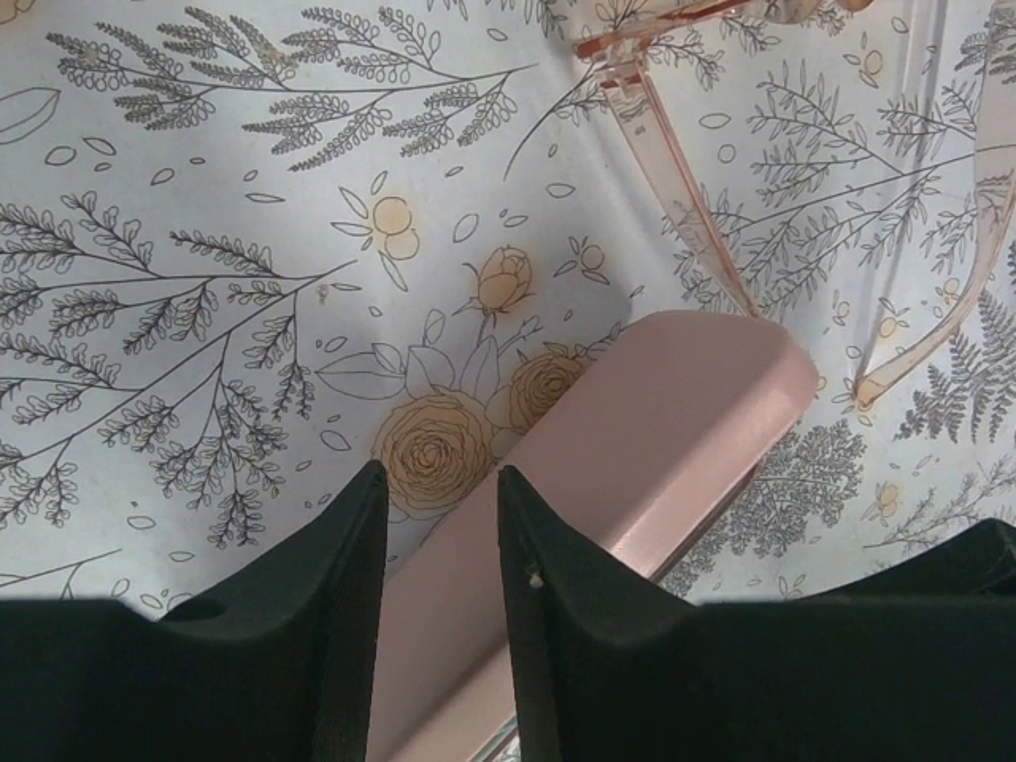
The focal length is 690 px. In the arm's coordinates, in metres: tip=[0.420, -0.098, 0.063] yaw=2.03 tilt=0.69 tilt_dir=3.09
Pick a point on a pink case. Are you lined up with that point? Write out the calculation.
Pink case: at (650, 443)
Going straight down, the gripper lands at: (376, 403)
Error right in the picture ~ 0.046 m
Error up in the picture ~ 0.004 m
Picture right, in the arm's axes = (cos(yaw), sin(yaw)) = (cos(2.03), sin(2.03)) = (-0.443, 0.896)
Picture up, in the arm's axes = (-sin(yaw), cos(yaw)) = (-0.896, -0.443)
Move = error right * picture right + error up * picture up = 0.046 * (-0.443, 0.896) + 0.004 * (-0.896, -0.443) = (-0.024, 0.039) m
New position = tip + move = (0.420, -0.098) + (-0.024, 0.039) = (0.396, -0.059) m
Distance to move = sqrt((-0.024)**2 + 0.039**2) = 0.046 m
Lined up (within 0.02 m)? 0.046 >= 0.02, so no
